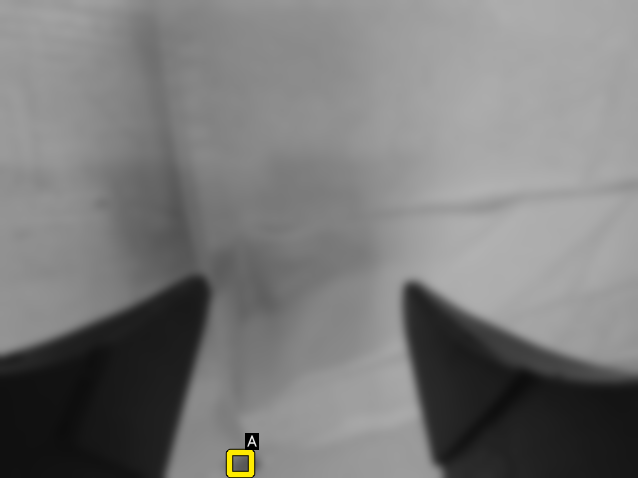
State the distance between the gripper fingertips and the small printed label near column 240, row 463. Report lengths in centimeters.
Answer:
15.2 centimeters
